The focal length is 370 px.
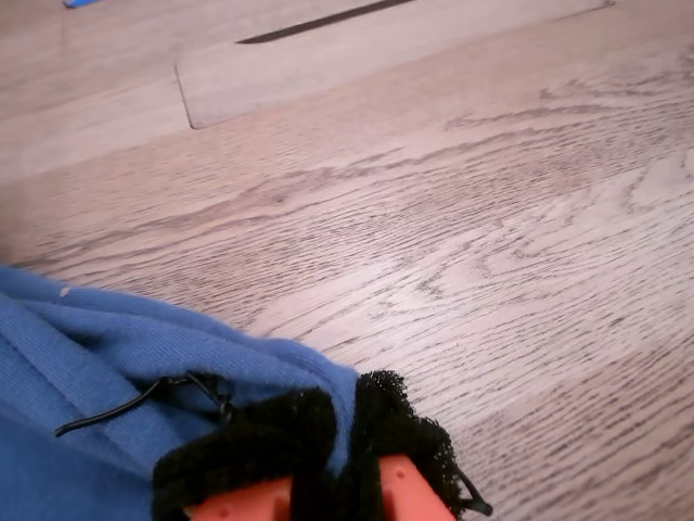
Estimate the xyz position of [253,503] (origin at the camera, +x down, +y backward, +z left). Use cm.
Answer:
(4.8, -7.3, 1.2)

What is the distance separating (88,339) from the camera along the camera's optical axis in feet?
0.39

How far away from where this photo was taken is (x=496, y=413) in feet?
0.43

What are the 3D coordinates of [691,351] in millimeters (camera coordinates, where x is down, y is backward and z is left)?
(34, -133, -138)

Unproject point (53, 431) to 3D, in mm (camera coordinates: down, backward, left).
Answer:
(52, -111, 79)

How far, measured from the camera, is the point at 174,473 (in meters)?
0.07

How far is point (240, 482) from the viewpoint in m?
0.07

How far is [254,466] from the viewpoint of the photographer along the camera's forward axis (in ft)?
0.25

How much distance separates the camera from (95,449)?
111mm

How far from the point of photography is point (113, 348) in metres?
0.12

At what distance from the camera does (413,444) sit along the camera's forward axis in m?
0.08

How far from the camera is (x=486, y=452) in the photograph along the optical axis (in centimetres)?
12.5
